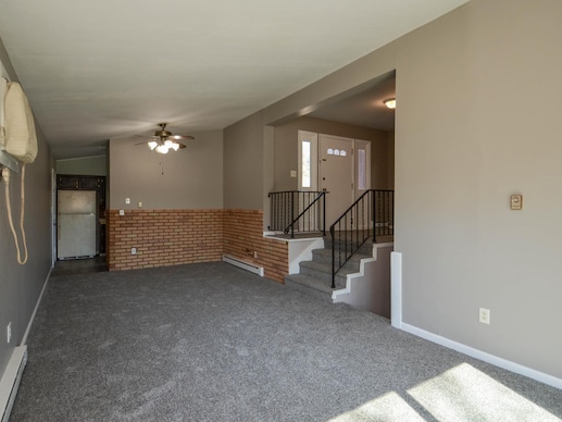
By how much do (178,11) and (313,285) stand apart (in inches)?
138

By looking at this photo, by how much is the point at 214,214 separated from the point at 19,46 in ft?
16.8

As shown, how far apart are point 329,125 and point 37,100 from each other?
5.03 meters

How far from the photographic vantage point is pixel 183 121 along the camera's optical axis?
591 cm

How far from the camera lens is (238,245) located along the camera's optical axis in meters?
6.91

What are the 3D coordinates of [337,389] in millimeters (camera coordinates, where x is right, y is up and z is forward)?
(374, -1184, 2229)

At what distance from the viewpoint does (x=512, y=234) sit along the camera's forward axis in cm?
255

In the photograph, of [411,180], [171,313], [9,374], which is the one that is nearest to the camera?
[9,374]

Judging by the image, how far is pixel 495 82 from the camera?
2.65 metres

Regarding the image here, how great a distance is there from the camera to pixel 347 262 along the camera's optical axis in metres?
4.81

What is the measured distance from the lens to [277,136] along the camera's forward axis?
6348mm

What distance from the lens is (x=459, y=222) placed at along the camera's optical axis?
114 inches

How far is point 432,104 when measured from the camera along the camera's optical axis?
310cm

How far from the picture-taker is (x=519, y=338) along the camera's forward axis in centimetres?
251

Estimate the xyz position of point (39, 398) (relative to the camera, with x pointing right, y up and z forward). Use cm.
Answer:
(-152, -118, 212)

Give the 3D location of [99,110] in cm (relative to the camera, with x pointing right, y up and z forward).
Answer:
(-242, 134, 456)

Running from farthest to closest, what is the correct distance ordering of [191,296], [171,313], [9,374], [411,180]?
1. [191,296]
2. [171,313]
3. [411,180]
4. [9,374]

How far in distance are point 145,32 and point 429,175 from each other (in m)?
2.70

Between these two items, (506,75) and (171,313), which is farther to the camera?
(171,313)

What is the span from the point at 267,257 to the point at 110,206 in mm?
3272

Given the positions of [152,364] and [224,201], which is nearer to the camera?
[152,364]

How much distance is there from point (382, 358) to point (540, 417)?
103cm

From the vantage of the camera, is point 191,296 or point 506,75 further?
point 191,296
